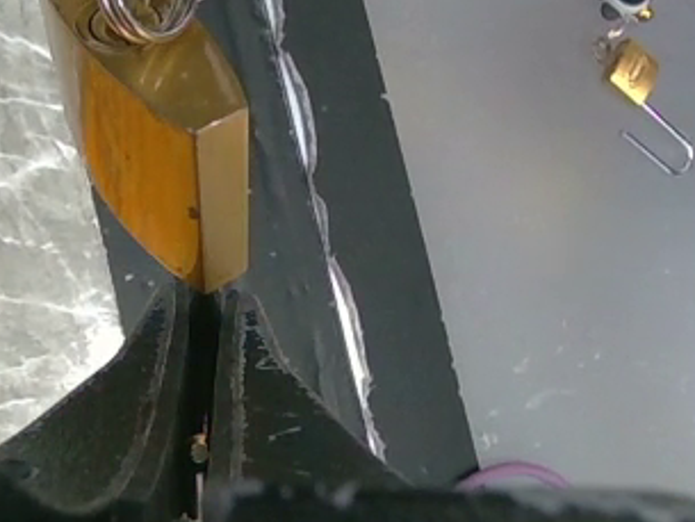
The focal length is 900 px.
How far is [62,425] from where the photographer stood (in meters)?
0.09

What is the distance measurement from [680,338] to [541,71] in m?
0.17

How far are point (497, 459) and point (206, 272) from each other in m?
0.38

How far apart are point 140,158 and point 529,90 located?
41.6 centimetres

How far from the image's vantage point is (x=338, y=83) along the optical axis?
434 mm

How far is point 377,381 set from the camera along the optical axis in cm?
43.9

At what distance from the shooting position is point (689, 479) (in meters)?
0.54

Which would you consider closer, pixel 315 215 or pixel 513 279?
pixel 315 215

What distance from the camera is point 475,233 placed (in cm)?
47.0

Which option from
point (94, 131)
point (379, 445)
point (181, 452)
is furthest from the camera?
point (379, 445)

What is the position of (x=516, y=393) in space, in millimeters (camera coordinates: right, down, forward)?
(86, 68, 478)

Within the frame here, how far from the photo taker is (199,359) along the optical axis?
0.12m

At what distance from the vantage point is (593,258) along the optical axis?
1.665 ft

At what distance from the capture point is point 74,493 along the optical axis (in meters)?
0.07

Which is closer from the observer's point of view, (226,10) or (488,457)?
(226,10)

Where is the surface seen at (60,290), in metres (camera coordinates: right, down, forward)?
(-0.122, 0.013, 0.371)

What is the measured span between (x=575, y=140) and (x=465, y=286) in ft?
0.36

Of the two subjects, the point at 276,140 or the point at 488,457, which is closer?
the point at 276,140

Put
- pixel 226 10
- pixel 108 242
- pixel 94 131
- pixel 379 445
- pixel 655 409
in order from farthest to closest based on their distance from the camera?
1. pixel 655 409
2. pixel 379 445
3. pixel 226 10
4. pixel 108 242
5. pixel 94 131

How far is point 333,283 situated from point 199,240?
1.061ft

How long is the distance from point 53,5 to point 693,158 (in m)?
0.51

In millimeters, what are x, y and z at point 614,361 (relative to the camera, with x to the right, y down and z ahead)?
(145, 54, 511)

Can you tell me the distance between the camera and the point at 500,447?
472 mm
